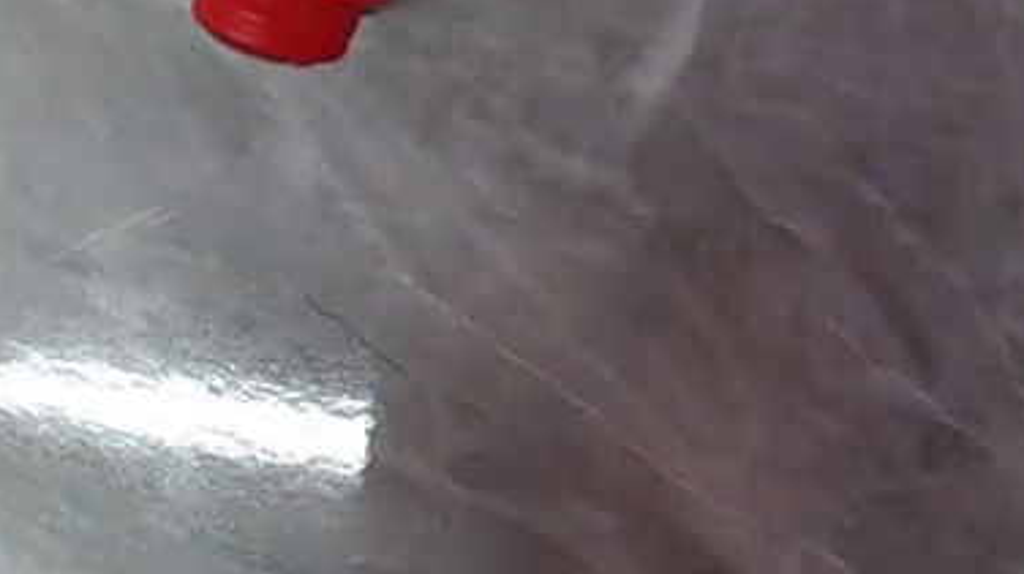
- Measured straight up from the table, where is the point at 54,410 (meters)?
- Relative to the table, the height of the point at 54,410 is 0.000 m.
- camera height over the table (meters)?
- The lens's height over the table is 0.093 m.
